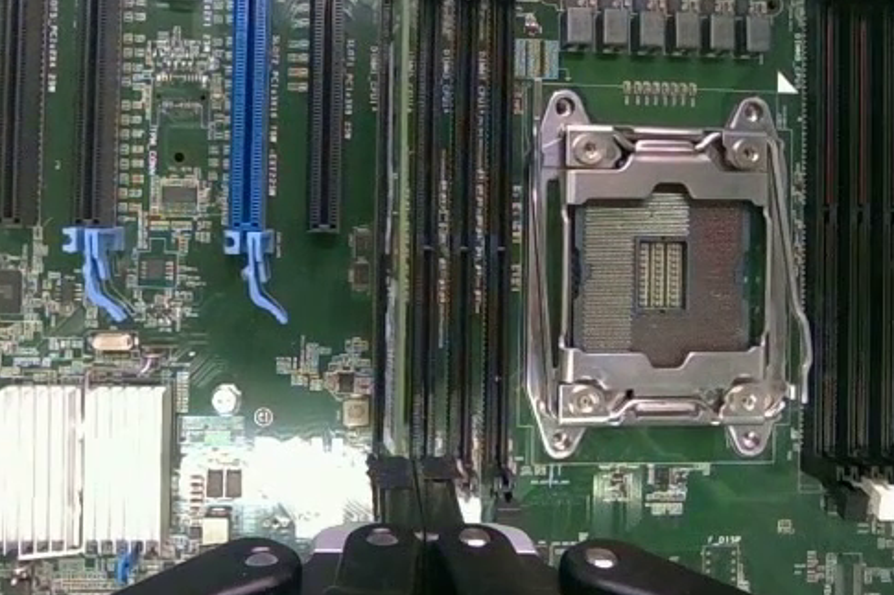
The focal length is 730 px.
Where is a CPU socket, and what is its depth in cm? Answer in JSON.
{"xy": [655, 260], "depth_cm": 20.7}
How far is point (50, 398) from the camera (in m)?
0.192
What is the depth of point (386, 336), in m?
0.203
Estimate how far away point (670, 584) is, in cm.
8.7
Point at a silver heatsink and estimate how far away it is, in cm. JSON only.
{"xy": [76, 468], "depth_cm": 19.1}
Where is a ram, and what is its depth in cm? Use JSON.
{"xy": [395, 205], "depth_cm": 20.4}
